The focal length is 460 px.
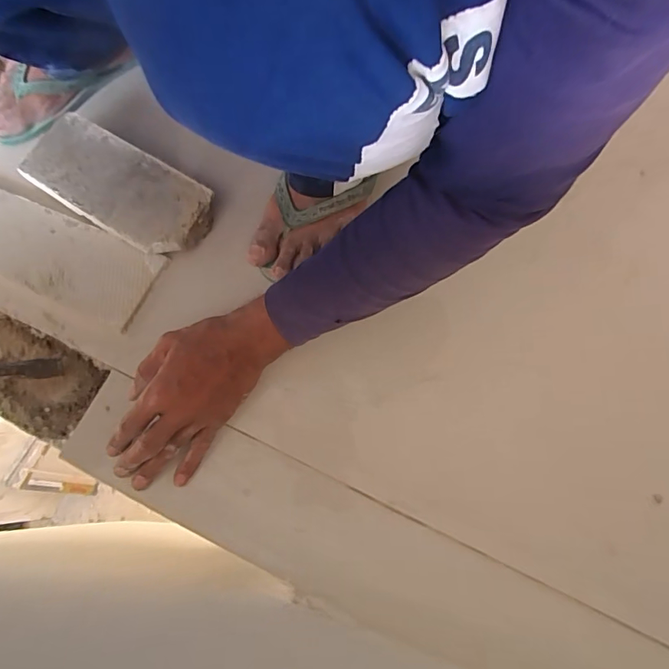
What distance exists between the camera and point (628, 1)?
0.470ft

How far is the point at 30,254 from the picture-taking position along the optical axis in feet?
1.626

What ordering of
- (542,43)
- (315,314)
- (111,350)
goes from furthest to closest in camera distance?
(111,350) > (315,314) > (542,43)

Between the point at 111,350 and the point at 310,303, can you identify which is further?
the point at 111,350

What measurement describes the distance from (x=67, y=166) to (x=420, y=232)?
1.378 ft

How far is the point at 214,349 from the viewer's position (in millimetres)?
397

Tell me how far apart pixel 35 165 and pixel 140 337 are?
236 millimetres

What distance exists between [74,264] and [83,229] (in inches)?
1.75

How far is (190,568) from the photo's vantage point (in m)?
0.652

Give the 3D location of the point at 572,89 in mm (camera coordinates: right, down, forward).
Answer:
(99, -103, 187)

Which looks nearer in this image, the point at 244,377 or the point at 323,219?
the point at 244,377

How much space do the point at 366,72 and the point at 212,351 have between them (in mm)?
304

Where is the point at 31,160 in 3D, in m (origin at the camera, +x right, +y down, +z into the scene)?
(-0.344, -0.198, 0.498)

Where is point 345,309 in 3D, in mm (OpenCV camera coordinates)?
(9, -21, 361)

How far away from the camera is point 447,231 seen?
1.003ft

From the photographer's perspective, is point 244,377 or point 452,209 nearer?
point 452,209

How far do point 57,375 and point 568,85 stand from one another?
0.527 m

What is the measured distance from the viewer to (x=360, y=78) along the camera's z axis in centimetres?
13.3

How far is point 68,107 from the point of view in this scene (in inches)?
22.00

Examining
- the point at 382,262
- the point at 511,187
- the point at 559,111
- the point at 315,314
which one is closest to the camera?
the point at 559,111

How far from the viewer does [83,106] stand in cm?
57.1

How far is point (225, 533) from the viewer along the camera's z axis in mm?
418

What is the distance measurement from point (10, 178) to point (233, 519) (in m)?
0.475
